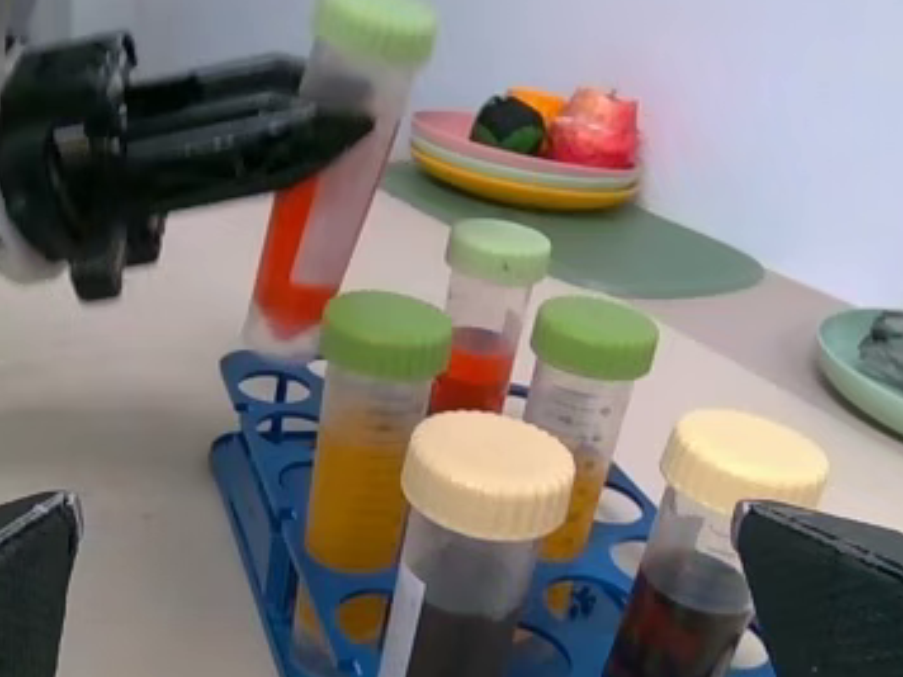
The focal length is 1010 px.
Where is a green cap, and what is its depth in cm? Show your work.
Location: (587, 335)
Edge pixels: (535, 321), (652, 354)
Apparent size = √((652 - 535)² + (354 - 321)²) = 122 px
Physical size ≈ 3.3 cm
Distance from the camera = focal length · physical size / apparent size = 1010 · 3.3 / 122 = 27.3 cm
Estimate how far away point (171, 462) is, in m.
0.40
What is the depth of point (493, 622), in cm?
20.5
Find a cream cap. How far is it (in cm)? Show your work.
Location: (485, 475)
Edge pixels: (407, 460), (569, 492)
Apparent size = √((569 - 407)² + (492 - 460)²) = 165 px
Physical size ≈ 3.2 cm
Distance from the camera = focal length · physical size / apparent size = 1010 · 3.2 / 165 = 19.6 cm
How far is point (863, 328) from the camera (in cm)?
61.5
